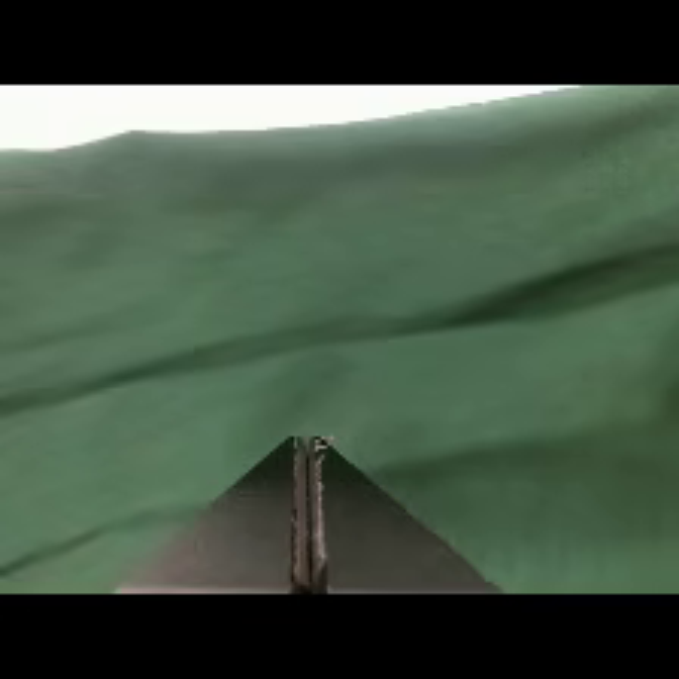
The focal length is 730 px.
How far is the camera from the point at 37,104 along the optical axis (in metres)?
0.219
